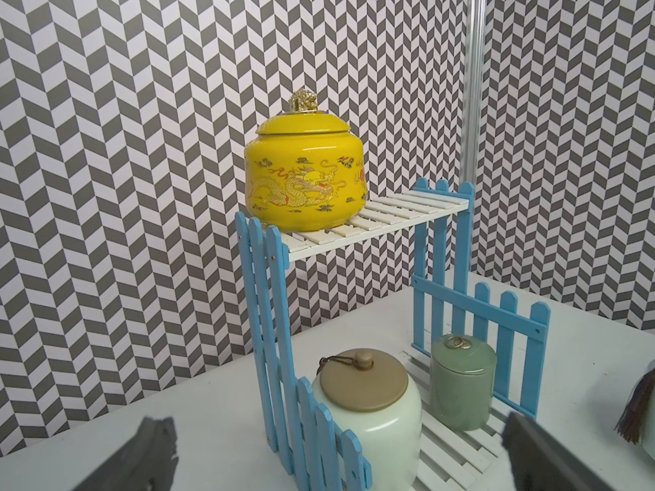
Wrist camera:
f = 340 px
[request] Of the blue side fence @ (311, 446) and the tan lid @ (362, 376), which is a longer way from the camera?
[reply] the tan lid
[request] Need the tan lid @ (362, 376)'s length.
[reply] about 97 millimetres
